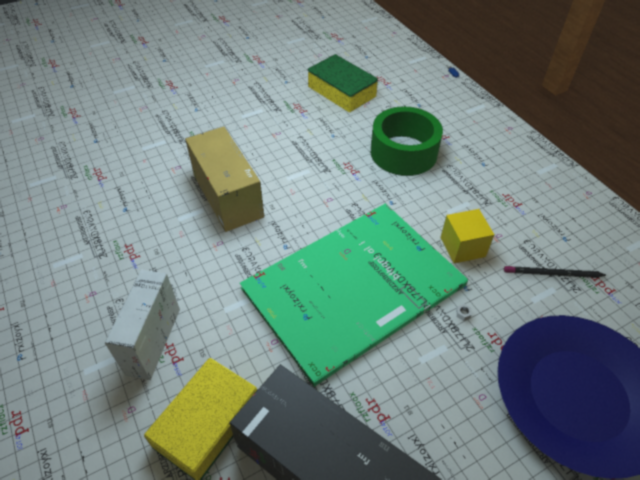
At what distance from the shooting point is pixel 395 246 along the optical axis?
0.68m

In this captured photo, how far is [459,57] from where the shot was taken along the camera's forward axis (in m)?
2.13

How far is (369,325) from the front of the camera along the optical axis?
608 millimetres

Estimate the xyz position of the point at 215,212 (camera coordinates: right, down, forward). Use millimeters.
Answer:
(-141, -37, 724)

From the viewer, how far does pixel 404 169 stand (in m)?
0.77

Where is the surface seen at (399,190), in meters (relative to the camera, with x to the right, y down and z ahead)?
(0.113, -0.070, 0.762)

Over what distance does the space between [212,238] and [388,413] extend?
0.32 meters

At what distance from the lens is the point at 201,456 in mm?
494

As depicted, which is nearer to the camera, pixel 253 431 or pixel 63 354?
pixel 253 431

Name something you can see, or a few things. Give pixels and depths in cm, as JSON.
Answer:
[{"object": "pen", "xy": [553, 272], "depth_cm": 66.1}, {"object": "sponge", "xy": [342, 82], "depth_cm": 86.7}]

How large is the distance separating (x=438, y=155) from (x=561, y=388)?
38.1 centimetres

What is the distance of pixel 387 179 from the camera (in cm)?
77.6

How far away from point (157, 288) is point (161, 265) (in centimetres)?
11.6

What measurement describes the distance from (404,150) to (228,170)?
9.60 inches

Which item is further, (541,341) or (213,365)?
(541,341)

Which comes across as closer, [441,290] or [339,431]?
[339,431]

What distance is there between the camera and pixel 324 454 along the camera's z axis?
0.46 m

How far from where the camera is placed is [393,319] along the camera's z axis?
24.14 inches
